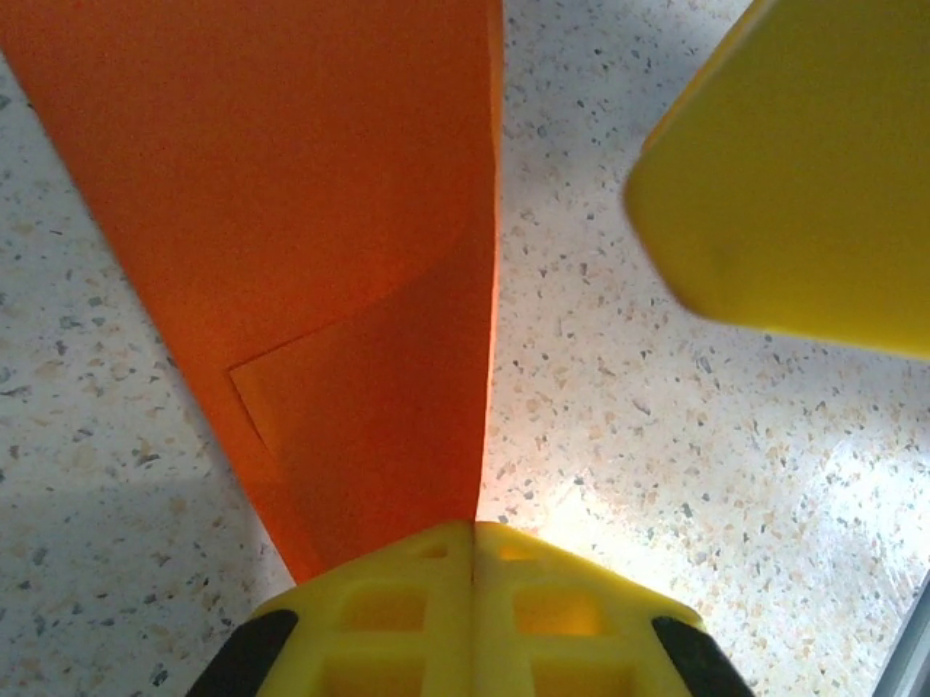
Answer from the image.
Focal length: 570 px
<question>Sideways move to line up with the creased orange paper sheet at (282, 160), please. (Unit: centimetres) Tell me briefly.</question>
<answer>4.4 cm left.</answer>
<question>How far forward of the tool tip is the creased orange paper sheet at (282, 160), along the tool axis, in centimetres? Tell me briefly.</question>
<answer>Approx. 6.5 cm.</answer>
<question>How much do I need to move up or down, in my own frame, to center the gripper on the creased orange paper sheet at (282, 160), in centimetres? Tell me briefly.</question>
<answer>Around 5.3 cm up, I think.</answer>
